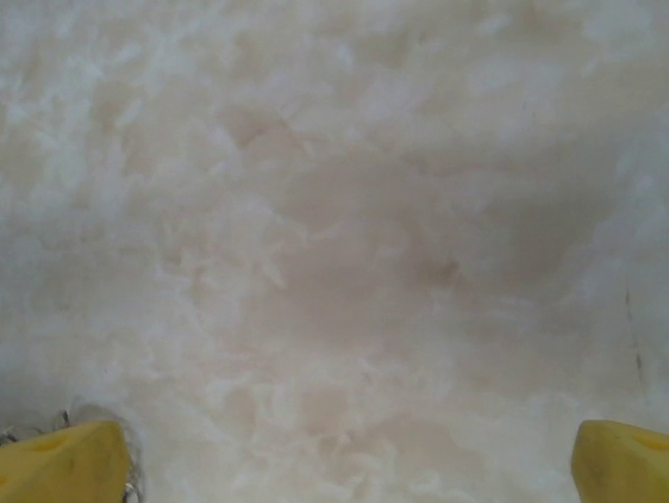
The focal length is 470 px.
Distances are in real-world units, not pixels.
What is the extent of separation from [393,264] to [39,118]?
0.32 metres

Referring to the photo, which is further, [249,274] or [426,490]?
[249,274]

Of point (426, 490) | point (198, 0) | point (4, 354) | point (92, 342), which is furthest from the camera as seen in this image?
point (198, 0)

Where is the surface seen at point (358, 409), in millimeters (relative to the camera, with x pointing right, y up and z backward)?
(11, -69, -203)

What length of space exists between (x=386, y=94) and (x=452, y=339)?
133 millimetres

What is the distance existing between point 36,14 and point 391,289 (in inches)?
16.40

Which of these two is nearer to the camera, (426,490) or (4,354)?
(426,490)

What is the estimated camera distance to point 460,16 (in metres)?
0.25

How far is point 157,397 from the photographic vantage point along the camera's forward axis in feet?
0.81

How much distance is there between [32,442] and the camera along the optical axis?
0.08 meters

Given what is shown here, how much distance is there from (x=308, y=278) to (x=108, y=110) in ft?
0.70

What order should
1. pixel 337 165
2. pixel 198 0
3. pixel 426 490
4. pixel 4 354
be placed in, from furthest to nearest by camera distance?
pixel 198 0 → pixel 4 354 → pixel 337 165 → pixel 426 490

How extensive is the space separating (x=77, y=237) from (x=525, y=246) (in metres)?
0.27

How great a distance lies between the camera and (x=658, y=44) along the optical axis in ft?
0.66

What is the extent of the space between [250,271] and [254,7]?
7.13 inches

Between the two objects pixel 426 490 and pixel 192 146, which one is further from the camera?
pixel 192 146

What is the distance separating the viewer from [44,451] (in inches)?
3.04

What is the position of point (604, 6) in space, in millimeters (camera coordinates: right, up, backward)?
(126, 114, -216)

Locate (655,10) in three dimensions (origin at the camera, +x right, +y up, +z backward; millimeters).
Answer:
(143, 108, -206)

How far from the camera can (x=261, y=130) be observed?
10.84 inches

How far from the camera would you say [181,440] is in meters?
0.23

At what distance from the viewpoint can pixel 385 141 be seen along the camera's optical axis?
0.787 feet

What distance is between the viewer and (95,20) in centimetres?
38.0
